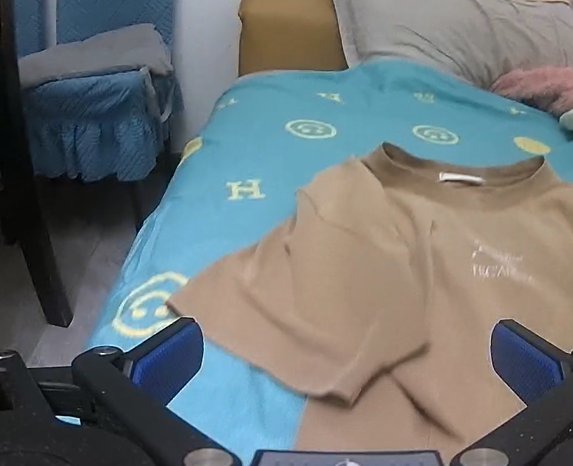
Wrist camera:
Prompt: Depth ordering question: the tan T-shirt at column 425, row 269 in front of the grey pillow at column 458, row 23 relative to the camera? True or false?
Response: True

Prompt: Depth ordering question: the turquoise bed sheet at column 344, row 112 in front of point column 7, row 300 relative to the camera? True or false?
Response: True

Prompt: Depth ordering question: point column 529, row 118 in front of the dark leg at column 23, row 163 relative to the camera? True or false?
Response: False

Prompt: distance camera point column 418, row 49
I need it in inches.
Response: 36.6 in

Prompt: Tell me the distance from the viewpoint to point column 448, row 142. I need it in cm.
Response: 67.5 cm

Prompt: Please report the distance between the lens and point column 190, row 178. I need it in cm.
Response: 57.1 cm

